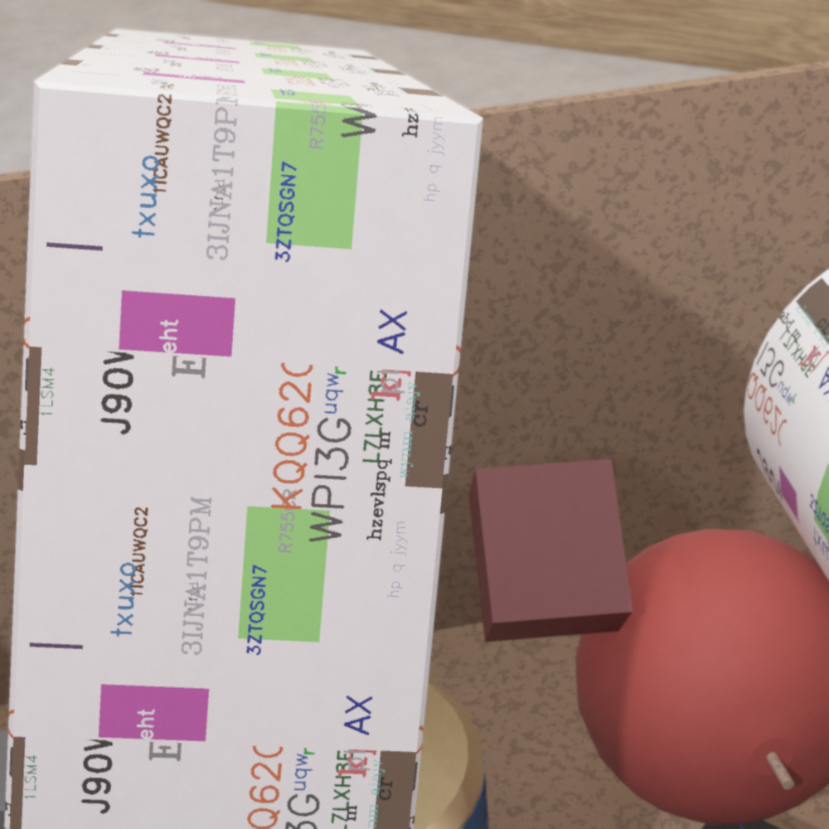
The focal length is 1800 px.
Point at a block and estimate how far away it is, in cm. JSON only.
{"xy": [549, 550], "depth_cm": 40.2}
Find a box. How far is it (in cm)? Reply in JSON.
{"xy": [233, 434], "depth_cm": 25.2}
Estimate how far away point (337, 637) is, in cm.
26.1
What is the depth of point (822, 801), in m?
0.481
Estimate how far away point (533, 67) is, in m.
3.243
